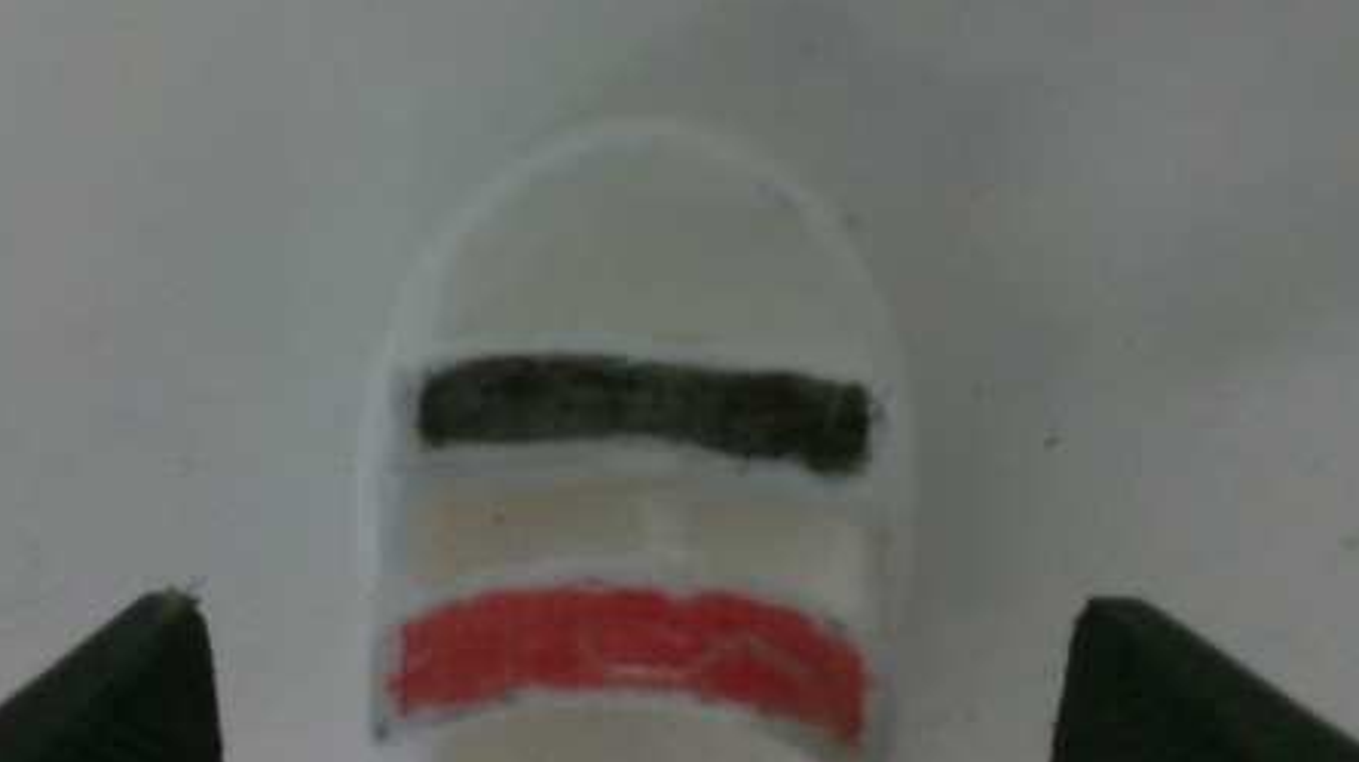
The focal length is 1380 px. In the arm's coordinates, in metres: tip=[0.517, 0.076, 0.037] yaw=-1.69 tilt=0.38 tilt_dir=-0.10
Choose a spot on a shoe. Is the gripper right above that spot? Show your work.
Shoe: pixel (632, 527)
Where the gripper would land: (618, 717)
Offset right in the image ~ 0.002 m
Offset up in the image ~ 0.015 m
Image right, in the arm's axes = (cos(yaw), sin(yaw)) = (cos(-1.69), sin(-1.69)) = (-0.119, -0.993)
Image up, in the arm's axes = (-sin(yaw), cos(yaw)) = (0.993, -0.119)
Move = offset right * image right + offset up * image up = 0.002 * (-0.119, -0.993) + 0.015 * (0.993, -0.119) = (0.015, -0.004) m
New position = tip + move = (0.517, 0.076) + (0.015, -0.004) = (0.532, 0.072) m
Length of the move = sqrt(0.015**2 + (-0.004)**2) = 0.016 m
Lined up (within 0.02 m)? 0.016 < 0.02, so yes
